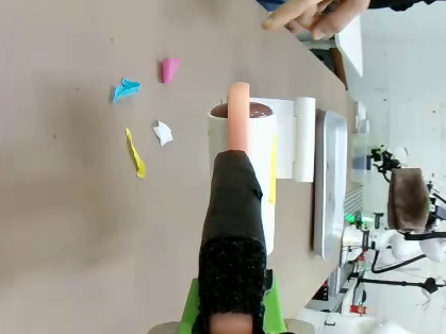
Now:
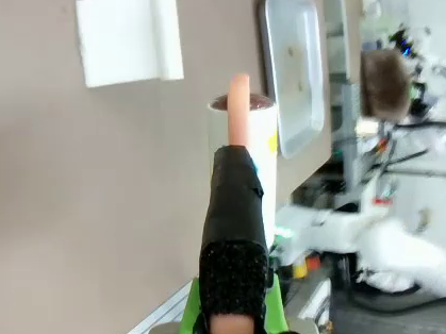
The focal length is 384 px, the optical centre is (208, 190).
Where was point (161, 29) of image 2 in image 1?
[304, 137]
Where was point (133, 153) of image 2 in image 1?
hidden
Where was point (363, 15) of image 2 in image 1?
[355, 132]
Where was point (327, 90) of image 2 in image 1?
[344, 202]
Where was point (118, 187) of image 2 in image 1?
hidden
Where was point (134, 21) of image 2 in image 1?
[280, 126]
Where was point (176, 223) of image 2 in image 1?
hidden
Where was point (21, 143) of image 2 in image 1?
[184, 217]
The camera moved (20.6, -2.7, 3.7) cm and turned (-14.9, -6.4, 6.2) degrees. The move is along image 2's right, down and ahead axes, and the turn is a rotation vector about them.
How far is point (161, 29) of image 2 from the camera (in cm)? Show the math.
Same point in image 1: (304, 137)
Lens distortion: too large to triangulate
Depth by eye ~ 38.2 cm
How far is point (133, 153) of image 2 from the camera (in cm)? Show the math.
Same point in image 1: hidden, so can't triangulate
Depth by eye ~ 49.1 cm
